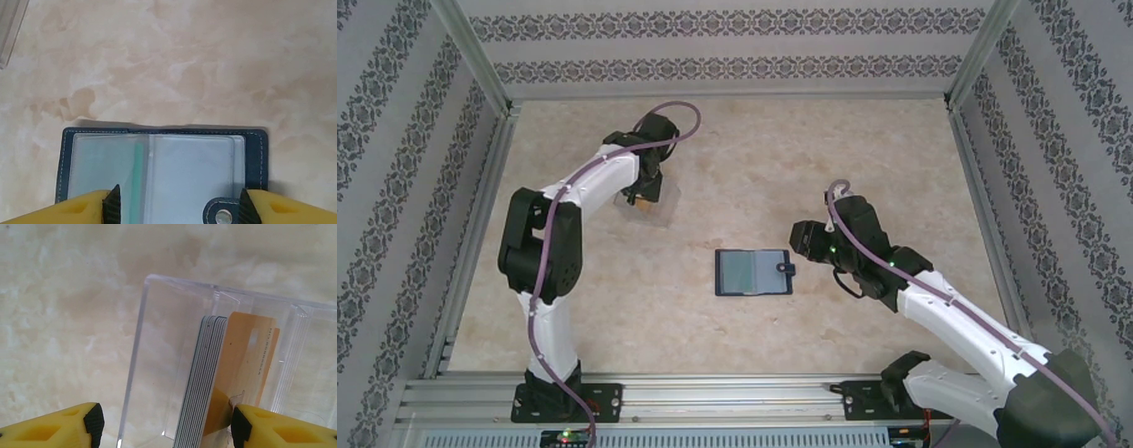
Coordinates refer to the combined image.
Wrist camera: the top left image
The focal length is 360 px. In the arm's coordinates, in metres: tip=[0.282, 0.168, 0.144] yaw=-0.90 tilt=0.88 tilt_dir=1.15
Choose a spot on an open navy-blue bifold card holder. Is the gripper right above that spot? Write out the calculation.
Open navy-blue bifold card holder: pixel (186, 169)
Spot straight below the gripper: (290, 194)
Error right in the picture ≈ -0.062 m
Error up in the picture ≈ 0.016 m
Picture right, in the arm's axes = (cos(yaw), sin(yaw)) = (cos(-0.90), sin(-0.90)) = (0.622, -0.783)
Picture up, in the arm's axes = (-sin(yaw), cos(yaw)) = (0.783, 0.622)
Move = error right × picture right + error up × picture up = -0.062 × (0.622, -0.783) + 0.016 × (0.783, 0.622) = (-0.026, 0.058) m
New position = tip + move = (0.282, 0.168) + (-0.026, 0.058) = (0.256, 0.226) m
Distance to move = √((-0.026)² + 0.058²) = 0.064 m
Lined up (within 0.02 m)? 0.064 ≥ 0.02, so no
